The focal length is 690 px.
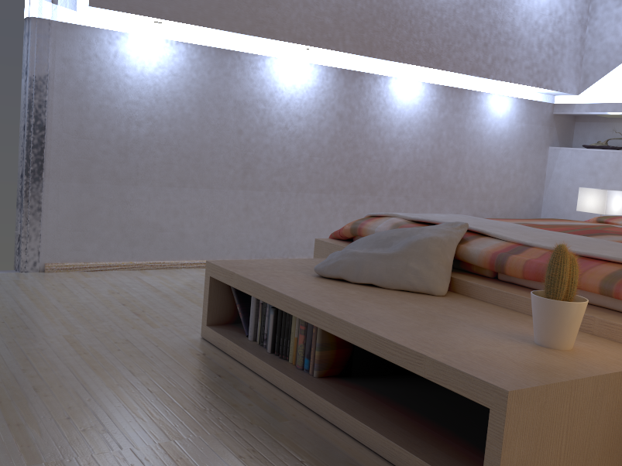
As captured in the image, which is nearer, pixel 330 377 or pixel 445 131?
pixel 330 377

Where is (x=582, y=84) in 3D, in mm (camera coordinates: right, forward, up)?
(2155, 5456, 1180)

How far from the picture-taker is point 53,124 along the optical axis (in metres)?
3.55

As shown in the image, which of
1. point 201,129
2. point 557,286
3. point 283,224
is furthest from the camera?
point 283,224

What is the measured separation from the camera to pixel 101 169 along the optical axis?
147 inches

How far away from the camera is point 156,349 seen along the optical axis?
8.18 ft

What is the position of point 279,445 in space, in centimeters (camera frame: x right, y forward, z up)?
(-8, 179, -55)

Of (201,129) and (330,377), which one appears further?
(201,129)

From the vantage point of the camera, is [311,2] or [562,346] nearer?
[562,346]

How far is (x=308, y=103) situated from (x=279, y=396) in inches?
103

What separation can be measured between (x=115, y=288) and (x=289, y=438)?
1.84 m

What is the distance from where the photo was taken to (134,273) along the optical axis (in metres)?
3.80

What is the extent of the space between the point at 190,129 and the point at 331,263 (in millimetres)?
1819

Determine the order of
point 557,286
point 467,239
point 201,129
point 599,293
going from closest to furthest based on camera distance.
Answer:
1. point 557,286
2. point 599,293
3. point 467,239
4. point 201,129

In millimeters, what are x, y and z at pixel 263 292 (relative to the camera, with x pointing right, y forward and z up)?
(-157, 2281, -199)

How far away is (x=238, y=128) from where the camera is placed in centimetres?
414

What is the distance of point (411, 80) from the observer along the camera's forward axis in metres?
4.81

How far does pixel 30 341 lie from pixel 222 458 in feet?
3.66

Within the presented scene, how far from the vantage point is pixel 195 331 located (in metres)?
2.77

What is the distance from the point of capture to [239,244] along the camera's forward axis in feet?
14.0

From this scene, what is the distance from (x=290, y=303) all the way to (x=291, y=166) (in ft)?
7.66

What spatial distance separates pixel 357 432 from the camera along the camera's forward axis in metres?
1.85

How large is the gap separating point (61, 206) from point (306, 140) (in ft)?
5.17
